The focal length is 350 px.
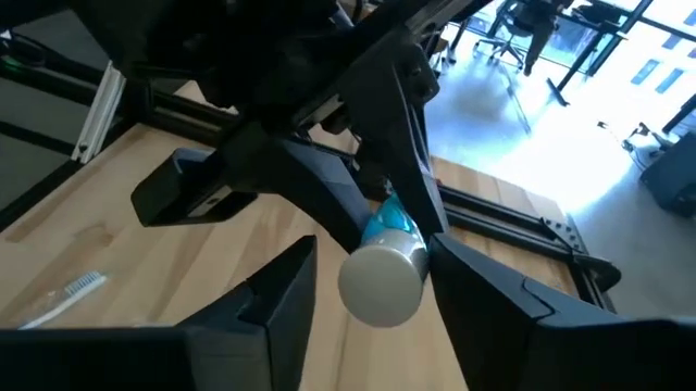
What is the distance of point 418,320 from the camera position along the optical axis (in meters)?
0.426

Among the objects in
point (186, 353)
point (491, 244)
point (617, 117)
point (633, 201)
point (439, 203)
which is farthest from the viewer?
point (617, 117)

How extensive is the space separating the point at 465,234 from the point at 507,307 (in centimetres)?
52.1

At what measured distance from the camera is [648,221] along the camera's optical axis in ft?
8.062

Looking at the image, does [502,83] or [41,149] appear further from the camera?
[502,83]

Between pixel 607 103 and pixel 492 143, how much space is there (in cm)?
222.4

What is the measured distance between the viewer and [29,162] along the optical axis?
1.408ft

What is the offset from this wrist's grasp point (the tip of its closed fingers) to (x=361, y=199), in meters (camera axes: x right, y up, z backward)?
(-0.005, 0.016, -0.031)

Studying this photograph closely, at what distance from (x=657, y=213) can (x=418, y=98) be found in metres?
3.315

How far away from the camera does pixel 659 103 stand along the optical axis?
381.4 centimetres

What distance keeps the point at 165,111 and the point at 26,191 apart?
0.214m

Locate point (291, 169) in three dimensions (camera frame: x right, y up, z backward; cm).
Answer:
(-2.0, 0.8, -13.1)

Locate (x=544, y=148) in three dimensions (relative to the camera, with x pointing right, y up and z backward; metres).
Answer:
(1.579, 0.354, -2.800)

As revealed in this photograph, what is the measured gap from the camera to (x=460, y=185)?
2.070ft

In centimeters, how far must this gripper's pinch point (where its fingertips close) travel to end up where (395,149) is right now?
3.7

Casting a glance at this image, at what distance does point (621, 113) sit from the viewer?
3711 mm

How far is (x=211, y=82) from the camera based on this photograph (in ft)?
0.439

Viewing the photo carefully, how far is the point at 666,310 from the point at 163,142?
2479mm

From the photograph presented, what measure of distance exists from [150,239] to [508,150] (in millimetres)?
2667

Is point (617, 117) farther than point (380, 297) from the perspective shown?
Yes

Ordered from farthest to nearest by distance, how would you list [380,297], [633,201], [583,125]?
[583,125] > [633,201] > [380,297]

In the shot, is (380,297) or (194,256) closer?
(380,297)

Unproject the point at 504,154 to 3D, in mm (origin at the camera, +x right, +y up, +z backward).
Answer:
(1149, 276, -2565)

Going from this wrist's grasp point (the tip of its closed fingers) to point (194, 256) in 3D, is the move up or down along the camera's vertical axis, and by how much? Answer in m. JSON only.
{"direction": "down", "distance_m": 0.055}

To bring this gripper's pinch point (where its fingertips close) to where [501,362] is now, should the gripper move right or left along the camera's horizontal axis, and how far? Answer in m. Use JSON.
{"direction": "right", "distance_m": 0.020}

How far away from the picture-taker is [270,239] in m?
0.450

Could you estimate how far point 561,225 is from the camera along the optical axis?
61.2cm
